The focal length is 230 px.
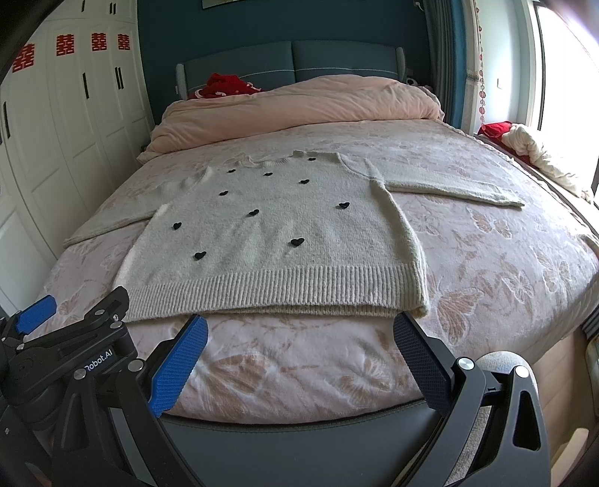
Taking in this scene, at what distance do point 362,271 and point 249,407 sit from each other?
8.06 inches

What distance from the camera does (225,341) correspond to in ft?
0.77

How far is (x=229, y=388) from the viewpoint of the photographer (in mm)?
199

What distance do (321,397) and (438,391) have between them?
15.9cm

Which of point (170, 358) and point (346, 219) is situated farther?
point (346, 219)

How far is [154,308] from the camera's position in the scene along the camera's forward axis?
259mm

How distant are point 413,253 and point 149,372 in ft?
0.99

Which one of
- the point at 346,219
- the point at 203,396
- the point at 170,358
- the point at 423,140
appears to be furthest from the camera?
the point at 423,140

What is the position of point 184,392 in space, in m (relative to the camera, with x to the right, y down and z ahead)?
(-0.126, 0.151, 0.194)

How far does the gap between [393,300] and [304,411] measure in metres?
0.15

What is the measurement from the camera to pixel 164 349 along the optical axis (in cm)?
7.7

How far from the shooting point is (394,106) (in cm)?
108.1

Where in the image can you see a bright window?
(562, 75)

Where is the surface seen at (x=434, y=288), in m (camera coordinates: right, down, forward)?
(0.171, 0.045, 0.259)

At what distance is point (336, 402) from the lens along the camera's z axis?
188 millimetres

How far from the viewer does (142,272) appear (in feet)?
1.03

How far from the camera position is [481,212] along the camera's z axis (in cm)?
38.1

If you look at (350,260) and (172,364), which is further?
(350,260)
